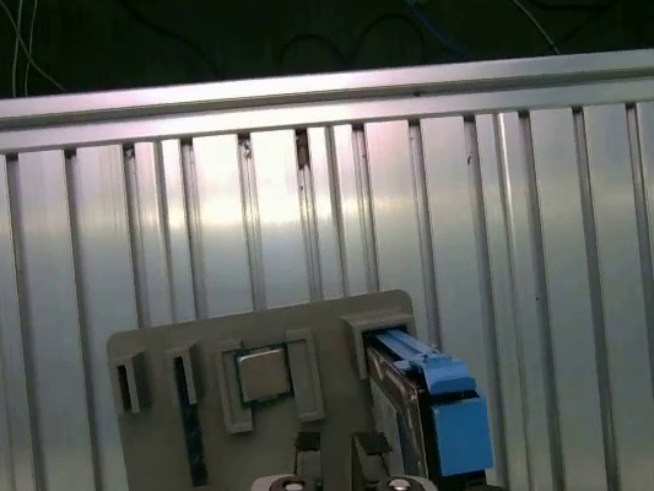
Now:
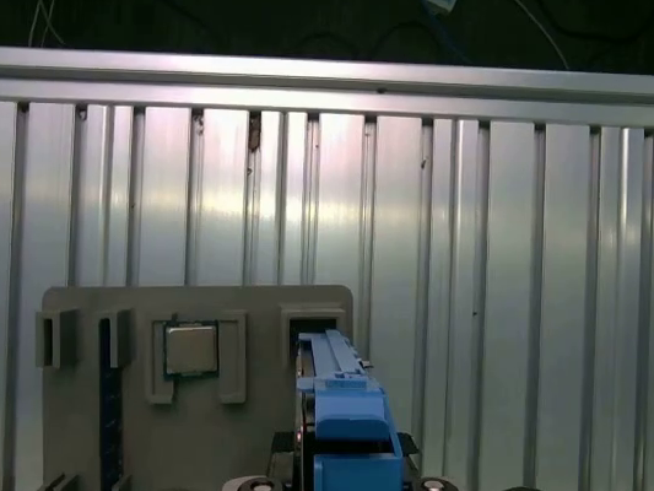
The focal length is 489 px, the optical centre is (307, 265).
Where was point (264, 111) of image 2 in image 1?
[309, 127]
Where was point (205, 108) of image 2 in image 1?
[251, 132]
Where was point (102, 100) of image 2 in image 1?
[148, 136]
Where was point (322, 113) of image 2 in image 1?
[366, 123]
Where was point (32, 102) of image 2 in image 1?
[79, 147]
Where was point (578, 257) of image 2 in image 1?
[629, 231]
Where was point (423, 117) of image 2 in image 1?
[464, 114]
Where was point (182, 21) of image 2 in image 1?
[163, 40]
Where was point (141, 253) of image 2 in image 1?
[207, 283]
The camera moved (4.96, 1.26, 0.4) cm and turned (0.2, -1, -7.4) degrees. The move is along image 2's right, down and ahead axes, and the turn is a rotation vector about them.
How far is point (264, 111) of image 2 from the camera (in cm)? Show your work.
In image 1: (309, 127)
Lens distortion: small
Without the rotation = (309, 127) rotated by (-0.2, 1, 7.4) degrees = (335, 131)
Disparity in x = 335 - 264 = 71 px
Pixels from centre = 335 - 307 = 28 px
Depth = (focal length * move right - pixels from centre * move ahead) / disparity = (489 * 4.96 - 28 * 0.4) / 71 = (2425.44 - 11.2) / 71 = 2414.24 / 71 = 34.0 cm
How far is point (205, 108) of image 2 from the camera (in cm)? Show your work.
In image 1: (251, 132)
Lens distortion: small
Without the rotation = (251, 132) rotated by (-0.2, 1, 7.4) degrees = (277, 128)
Disparity in x = 277 - 205 = 72 px
Pixels from centre = 277 - 307 = -30 px
Depth = (focal length * move right - pixels from centre * move ahead) / disparity = (489 * 4.96 - (-30) * 0.4) / 72 = (2425.44 - (-12)) / 72 = 2437.44 / 72 = 33.9 cm
